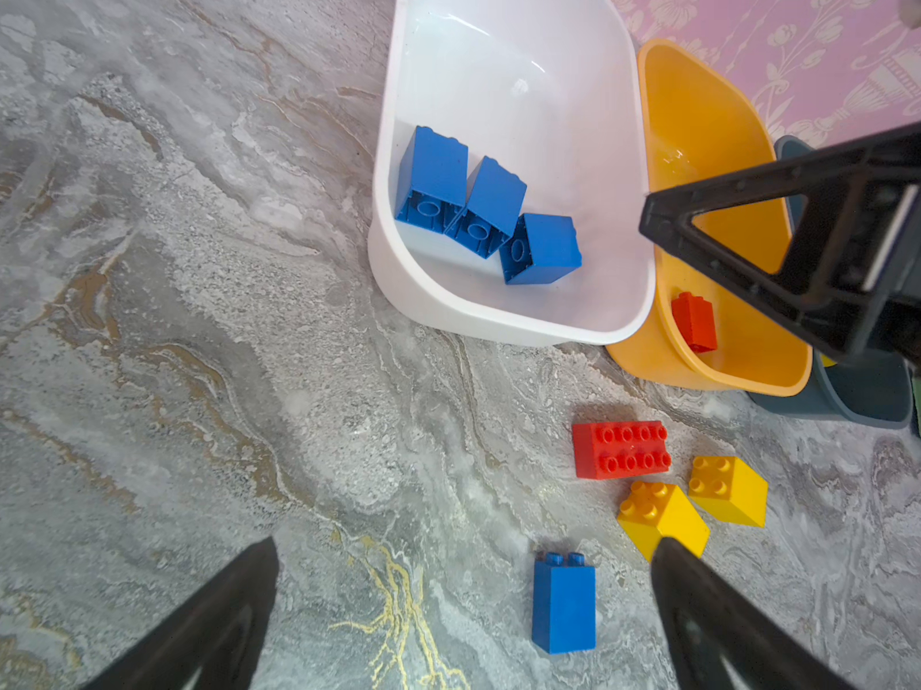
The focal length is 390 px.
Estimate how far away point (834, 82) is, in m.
0.453
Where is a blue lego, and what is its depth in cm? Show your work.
Pixel: (565, 599)
Endpoints: (532, 604), (595, 604)
Size in the image = 595 − 532 = 63 px
Physical size ≈ 3.6 cm
Depth = focal length × physical size / size in the image = 390 × 3.6 / 63 = 22.3 cm
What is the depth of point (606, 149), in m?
0.266
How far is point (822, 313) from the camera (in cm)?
12.6
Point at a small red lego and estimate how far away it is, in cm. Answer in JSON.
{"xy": [695, 323], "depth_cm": 30.8}
